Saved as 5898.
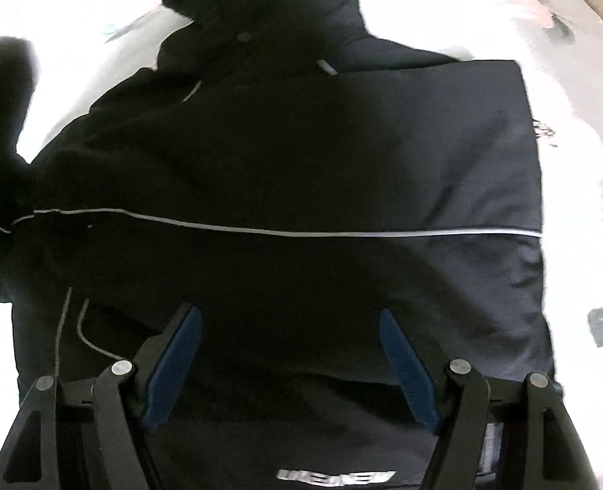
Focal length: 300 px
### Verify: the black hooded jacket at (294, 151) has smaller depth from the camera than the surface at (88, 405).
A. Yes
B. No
B. No

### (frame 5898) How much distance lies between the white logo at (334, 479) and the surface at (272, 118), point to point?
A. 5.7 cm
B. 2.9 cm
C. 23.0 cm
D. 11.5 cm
C. 23.0 cm

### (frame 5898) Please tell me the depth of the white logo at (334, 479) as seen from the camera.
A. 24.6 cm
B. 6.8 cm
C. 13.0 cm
C. 13.0 cm

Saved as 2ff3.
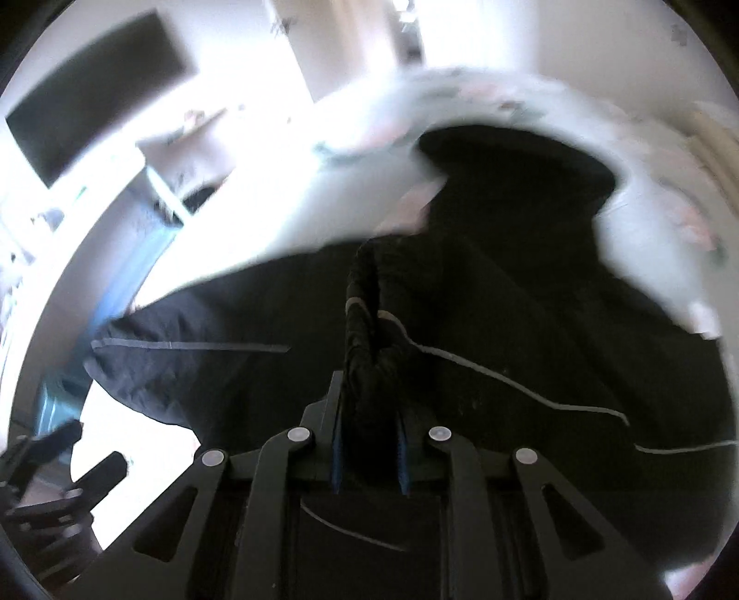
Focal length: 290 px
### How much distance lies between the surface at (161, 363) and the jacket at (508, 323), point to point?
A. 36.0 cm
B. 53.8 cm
A. 36.0 cm

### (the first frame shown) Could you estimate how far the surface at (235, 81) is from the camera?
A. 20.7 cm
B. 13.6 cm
A. 20.7 cm

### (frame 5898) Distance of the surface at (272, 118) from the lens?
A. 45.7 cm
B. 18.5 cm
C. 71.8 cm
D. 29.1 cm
B. 18.5 cm

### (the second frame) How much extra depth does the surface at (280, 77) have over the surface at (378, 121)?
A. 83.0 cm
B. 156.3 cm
A. 83.0 cm

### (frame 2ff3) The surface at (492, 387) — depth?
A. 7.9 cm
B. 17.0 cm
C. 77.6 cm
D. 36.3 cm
B. 17.0 cm

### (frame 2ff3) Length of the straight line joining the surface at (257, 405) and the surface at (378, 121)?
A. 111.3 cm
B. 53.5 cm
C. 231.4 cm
B. 53.5 cm

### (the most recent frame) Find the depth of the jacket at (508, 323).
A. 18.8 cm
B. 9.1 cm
A. 18.8 cm

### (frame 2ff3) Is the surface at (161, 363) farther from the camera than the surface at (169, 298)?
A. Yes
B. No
B. No

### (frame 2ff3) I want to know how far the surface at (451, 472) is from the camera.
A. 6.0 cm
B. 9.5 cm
A. 6.0 cm

